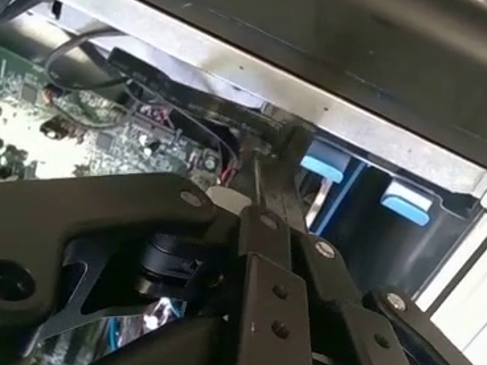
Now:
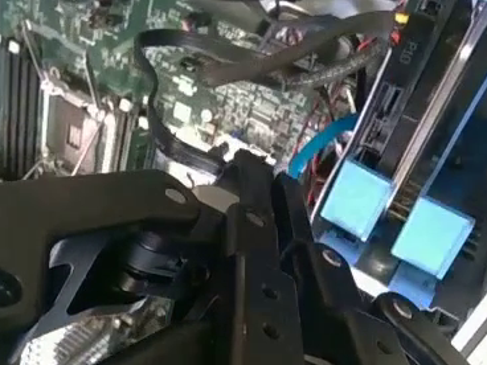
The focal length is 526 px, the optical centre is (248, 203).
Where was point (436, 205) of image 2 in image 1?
hidden
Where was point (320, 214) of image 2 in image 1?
hidden
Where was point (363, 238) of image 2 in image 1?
hidden
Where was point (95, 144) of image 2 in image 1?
out of view
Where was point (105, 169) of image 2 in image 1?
out of view
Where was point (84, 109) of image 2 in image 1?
out of view
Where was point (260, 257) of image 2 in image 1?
on the gripper
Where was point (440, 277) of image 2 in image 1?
out of view
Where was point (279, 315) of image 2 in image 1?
on the gripper
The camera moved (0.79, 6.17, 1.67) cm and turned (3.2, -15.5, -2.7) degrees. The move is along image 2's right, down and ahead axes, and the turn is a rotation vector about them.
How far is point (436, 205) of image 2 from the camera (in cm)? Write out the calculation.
In image 1: hidden, so can't triangulate
Depth by eye ~ 18.1 cm
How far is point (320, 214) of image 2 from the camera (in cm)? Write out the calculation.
In image 1: hidden, so can't triangulate
Depth by eye ~ 20.4 cm
